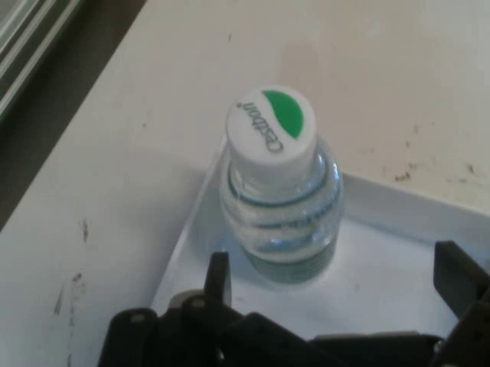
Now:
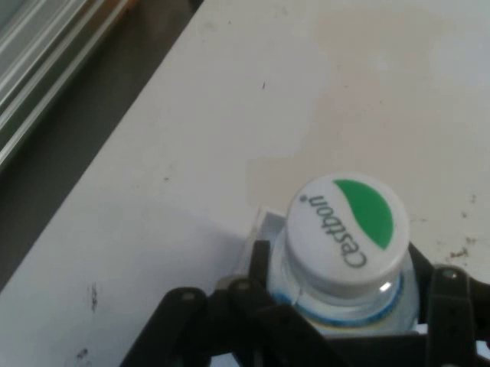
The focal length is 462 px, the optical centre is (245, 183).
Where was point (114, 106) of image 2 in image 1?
[95, 65]
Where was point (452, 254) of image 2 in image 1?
[396, 178]
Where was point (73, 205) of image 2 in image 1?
[62, 152]
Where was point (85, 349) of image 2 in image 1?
[79, 274]
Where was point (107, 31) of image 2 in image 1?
out of view
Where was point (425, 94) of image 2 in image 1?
[376, 38]
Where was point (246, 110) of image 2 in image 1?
[215, 60]
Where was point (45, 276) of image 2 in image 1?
[40, 214]
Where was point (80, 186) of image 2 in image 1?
[66, 135]
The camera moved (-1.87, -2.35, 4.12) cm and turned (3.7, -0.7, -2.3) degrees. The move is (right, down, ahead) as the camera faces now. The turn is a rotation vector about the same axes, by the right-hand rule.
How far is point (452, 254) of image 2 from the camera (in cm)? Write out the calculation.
In image 1: (396, 178)
Lens distortion: small
With the camera's turn undone = (396, 178) rotated by (-3.7, 0.7, 2.3) degrees = (402, 214)
Parallax in x = 402 - 452 = -50 px
Pixels from centre = 402 - 245 = 157 px
Depth = (focal length × move right - pixels from centre × move ahead) / parallax = (462 × (-1.87) - 157 × 4.12) / (-50) = (-863.94 - 646.84) / (-50) = -1510.78 / (-50) = 30.2 cm
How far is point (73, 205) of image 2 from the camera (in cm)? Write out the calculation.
In image 1: (62, 152)
Lens distortion: small
With the camera's turn undone = (62, 152) rotated by (-3.7, 0.7, 2.3) degrees = (70, 175)
Parallax in y = 175 - 205 = -30 px
Pixels from centre = 175 - 183 = -8 px
Depth = (focal length × move down - pixels from centre × move ahead) / parallax = (462 × (-2.35) - (-8) × 4.12) / (-30) = (-1085.7 - (-32.96)) / (-30) = -1052.74 / (-30) = 35.1 cm
